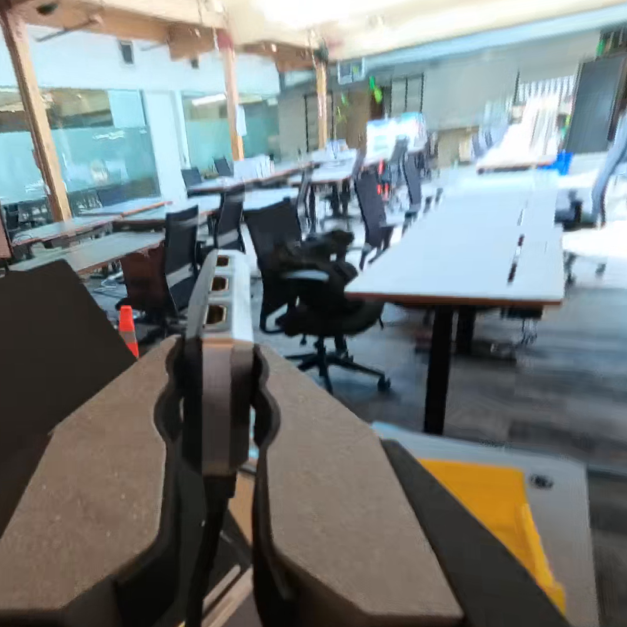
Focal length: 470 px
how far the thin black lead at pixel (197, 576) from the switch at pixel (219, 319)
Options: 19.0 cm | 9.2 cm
9.2 cm
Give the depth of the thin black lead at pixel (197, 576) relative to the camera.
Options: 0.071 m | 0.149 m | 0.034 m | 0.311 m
0.149 m
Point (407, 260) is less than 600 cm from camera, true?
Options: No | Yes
Yes
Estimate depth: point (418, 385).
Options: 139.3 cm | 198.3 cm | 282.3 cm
282.3 cm
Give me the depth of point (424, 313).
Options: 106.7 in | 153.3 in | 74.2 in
153.3 in
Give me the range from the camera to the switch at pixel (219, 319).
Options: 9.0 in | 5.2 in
5.2 in
